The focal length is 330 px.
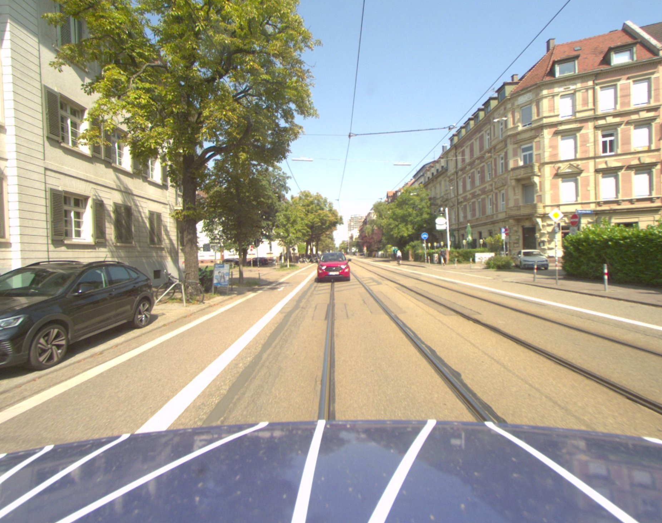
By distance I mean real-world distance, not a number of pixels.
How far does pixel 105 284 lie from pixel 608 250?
55.4 feet

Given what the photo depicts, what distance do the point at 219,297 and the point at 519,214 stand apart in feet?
89.7

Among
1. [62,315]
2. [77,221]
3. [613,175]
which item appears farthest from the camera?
[613,175]

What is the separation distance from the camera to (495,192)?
34149mm

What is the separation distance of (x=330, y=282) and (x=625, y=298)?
1286cm

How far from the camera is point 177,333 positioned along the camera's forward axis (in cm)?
739

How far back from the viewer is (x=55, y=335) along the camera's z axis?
16.0ft

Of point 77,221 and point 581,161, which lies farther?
point 581,161

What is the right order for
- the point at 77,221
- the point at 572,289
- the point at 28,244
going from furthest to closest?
the point at 572,289 → the point at 77,221 → the point at 28,244

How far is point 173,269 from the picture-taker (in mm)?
17984

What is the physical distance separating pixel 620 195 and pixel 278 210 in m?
33.9

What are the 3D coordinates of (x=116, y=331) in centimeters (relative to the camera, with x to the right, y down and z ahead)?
(-418, 135, 623)

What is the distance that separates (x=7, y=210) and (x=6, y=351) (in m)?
7.61

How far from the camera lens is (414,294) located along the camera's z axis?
12.9 meters

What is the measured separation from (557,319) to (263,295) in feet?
33.3

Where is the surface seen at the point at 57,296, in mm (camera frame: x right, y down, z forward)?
(-4417, 560, 5131)

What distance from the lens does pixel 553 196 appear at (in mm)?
28300

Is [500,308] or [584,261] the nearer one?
[500,308]

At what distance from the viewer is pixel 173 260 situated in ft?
59.4

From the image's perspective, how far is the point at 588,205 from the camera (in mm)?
27400

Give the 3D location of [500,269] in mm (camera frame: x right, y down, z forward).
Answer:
(12434, 555, 24366)

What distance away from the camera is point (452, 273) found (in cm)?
2525

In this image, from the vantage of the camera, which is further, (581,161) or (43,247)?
(581,161)
